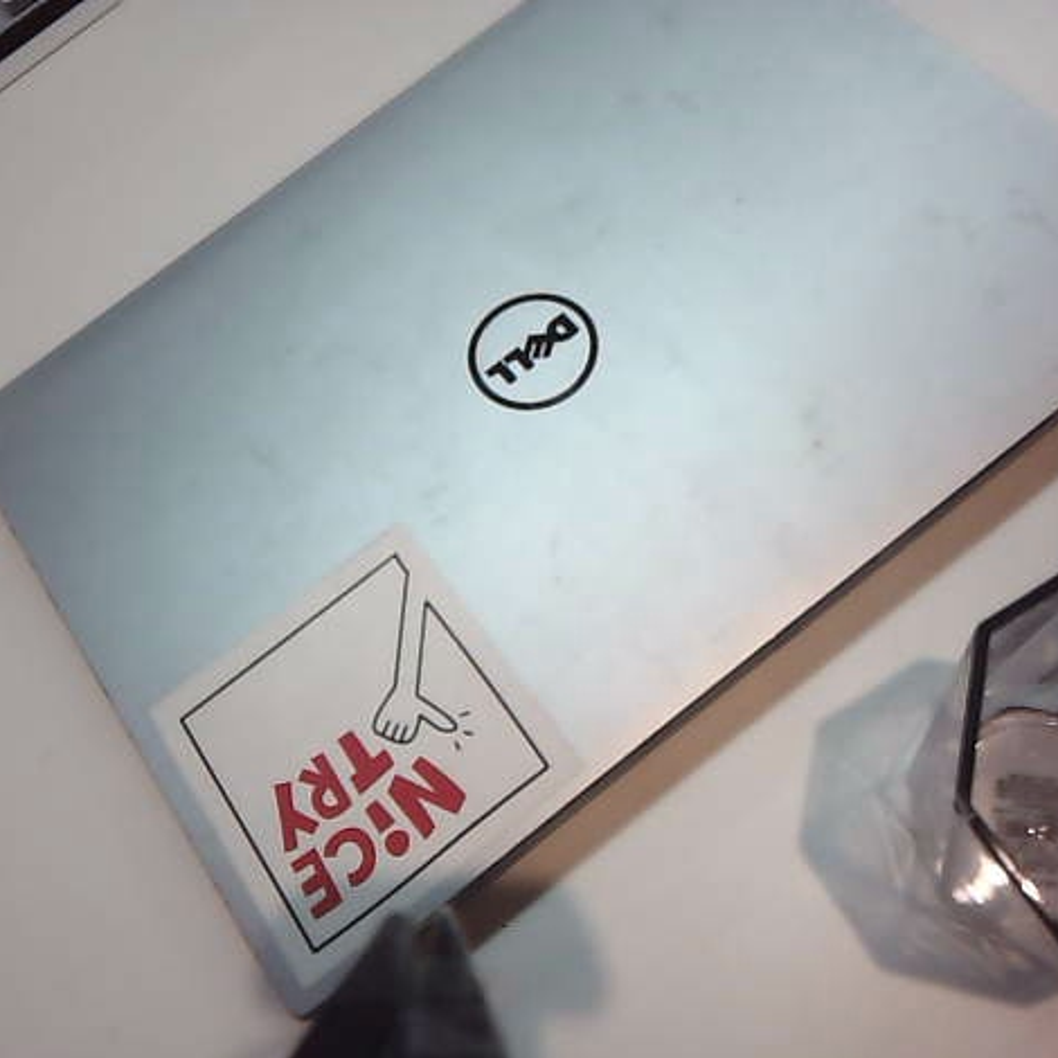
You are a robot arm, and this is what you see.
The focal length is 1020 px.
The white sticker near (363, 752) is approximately 91 millimetres in width.
